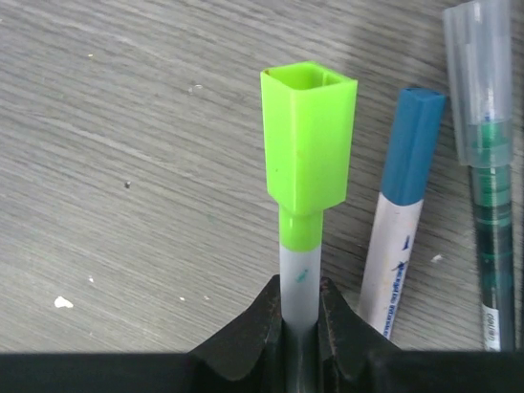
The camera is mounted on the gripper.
Operator: Suppose someone rolled the blue cap located at <421, 102> directly at the bright green cap located at <314, 166>. Would it head toward the right or left of the photo?
A) right
B) left
Robot: B) left
Operator: If pixels are streamed from the bottom row upward, does the blue cap located at <421, 102> arrive before the bright green cap located at <314, 166>?
A) yes
B) no
Robot: B) no
Operator: If a person has spotted the bright green cap located at <314, 166>, is looking rightward in the picture the right advice for finding the blue cap located at <421, 102>?
A) no
B) yes
Robot: B) yes
